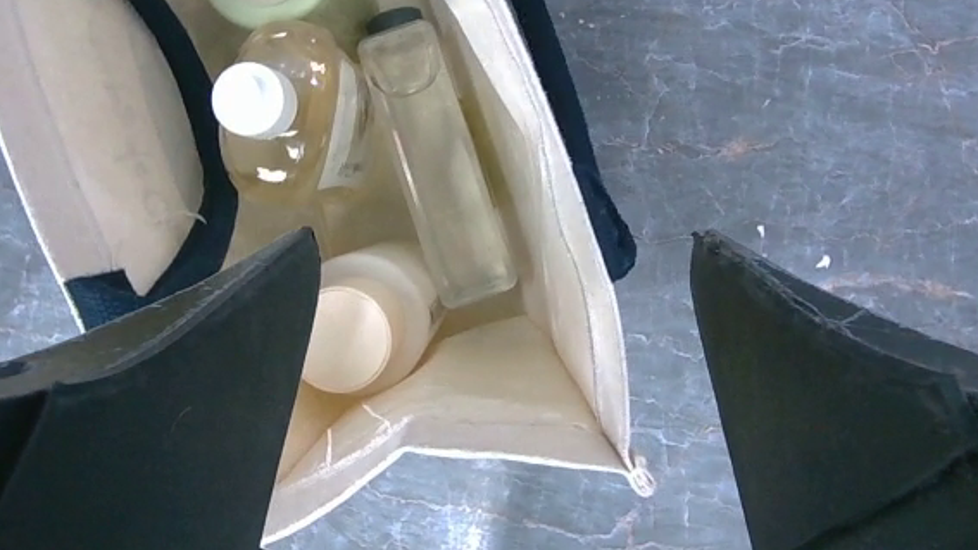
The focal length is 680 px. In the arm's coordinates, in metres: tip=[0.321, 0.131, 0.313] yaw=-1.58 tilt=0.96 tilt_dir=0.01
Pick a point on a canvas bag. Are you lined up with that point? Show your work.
Canvas bag: pixel (94, 57)
Where the gripper would land, going straight down: (512, 234)
Error right in the image: about -0.165 m
Error up in the image: about 0.070 m
Image right, in the arm's axes = (cos(yaw), sin(yaw)) = (cos(-1.58), sin(-1.58)) = (-0.009, -1.000)
Image up, in the arm's axes = (-sin(yaw), cos(yaw)) = (1.000, -0.009)
Move = error right * image right + error up * image up = -0.165 * (-0.009, -1.000) + 0.070 * (1.000, -0.009) = (0.071, 0.164) m
New position = tip + move = (0.321, 0.131) + (0.071, 0.164) = (0.392, 0.295) m
Distance to move = sqrt(0.071^2 + 0.164^2) = 0.179 m
Lined up (within 0.02 m)? 0.179 >= 0.02, so no
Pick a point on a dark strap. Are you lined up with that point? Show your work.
Dark strap: pixel (102, 295)
Where the gripper would land, going straight down: (512, 234)
Error right in the image: about -0.126 m
Error up in the image: about -0.017 m
Image right, in the arm's axes = (cos(yaw), sin(yaw)) = (cos(-1.58), sin(-1.58)) = (-0.009, -1.000)
Image up, in the arm's axes = (-sin(yaw), cos(yaw)) = (1.000, -0.009)
Move = error right * image right + error up * image up = -0.126 * (-0.009, -1.000) + (-0.017) * (1.000, -0.009) = (-0.016, 0.126) m
New position = tip + move = (0.321, 0.131) + (-0.016, 0.126) = (0.305, 0.257) m
Distance to move = sqrt((-0.016)^2 + 0.126^2) = 0.127 m
Lined up (within 0.02 m)? 0.127 >= 0.02, so no
